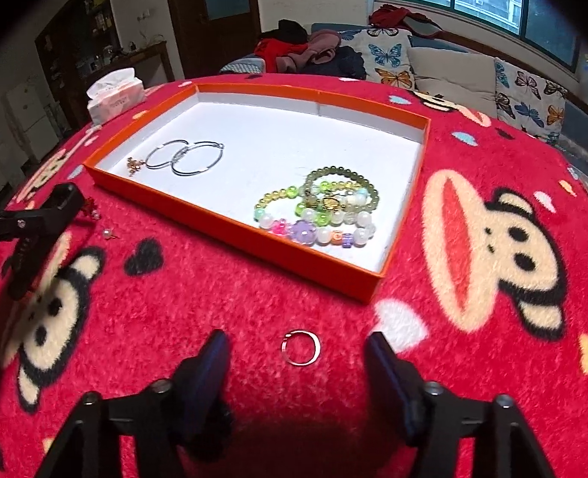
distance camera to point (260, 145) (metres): 0.228
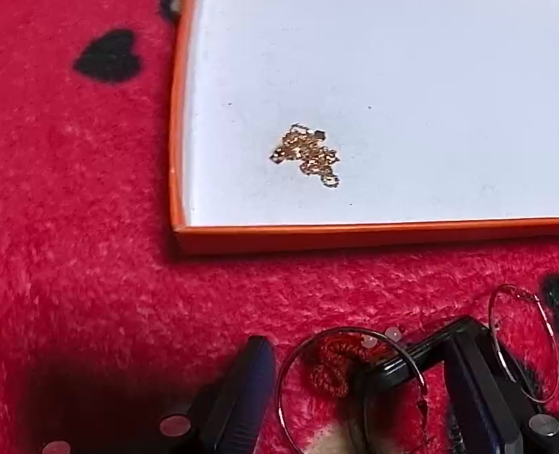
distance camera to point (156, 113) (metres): 0.158
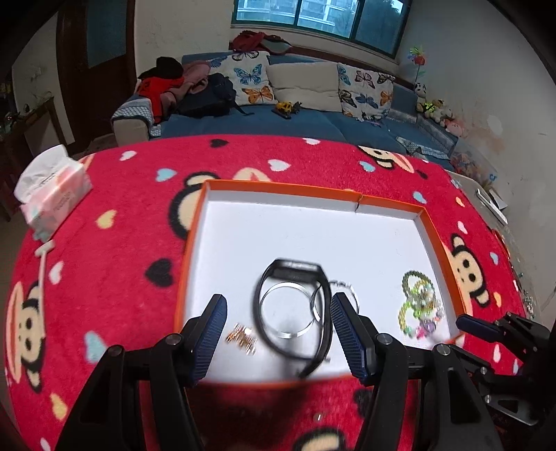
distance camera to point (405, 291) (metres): 0.208
